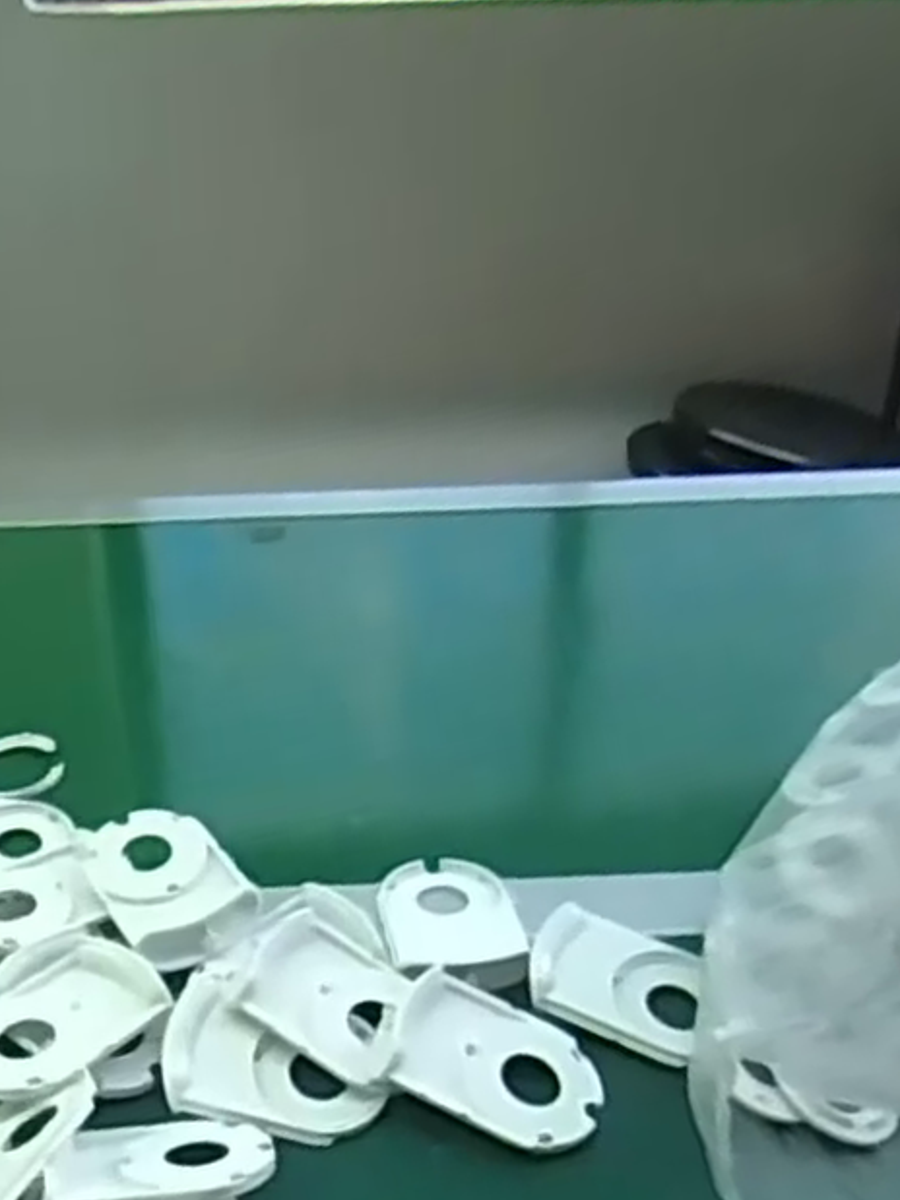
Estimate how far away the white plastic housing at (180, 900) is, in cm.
57.8
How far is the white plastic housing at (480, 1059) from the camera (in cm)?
48.7
